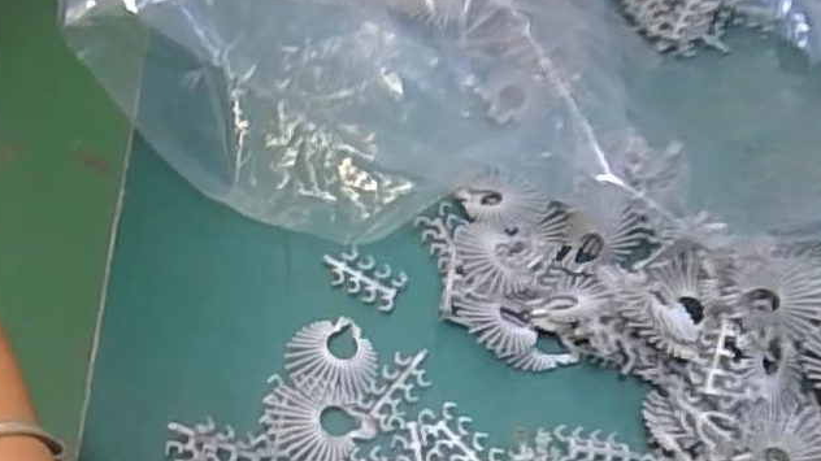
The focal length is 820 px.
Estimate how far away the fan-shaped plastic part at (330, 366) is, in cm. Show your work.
Opposite edges: (283, 361), (377, 361)
Real size ≈ 4.2 cm
Size in pixels = 377 - 283 = 94 px
Distance from the camera = focal length · real size / size in pixels = 820 · 4.2 / 94 = 36.6 cm
